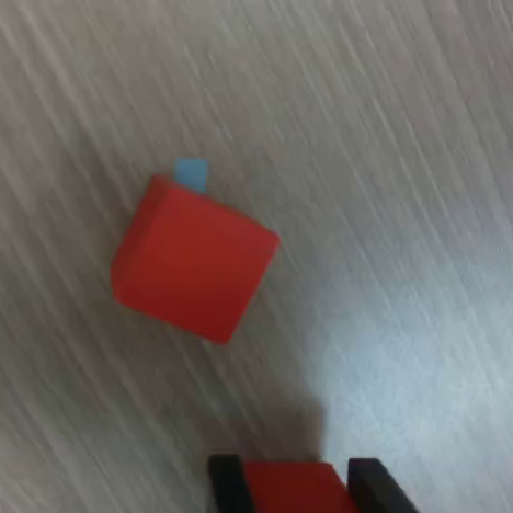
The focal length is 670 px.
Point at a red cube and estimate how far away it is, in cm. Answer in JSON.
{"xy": [192, 258], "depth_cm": 13.1}
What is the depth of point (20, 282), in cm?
15.5
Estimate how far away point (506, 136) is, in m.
0.16
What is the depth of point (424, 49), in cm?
15.5
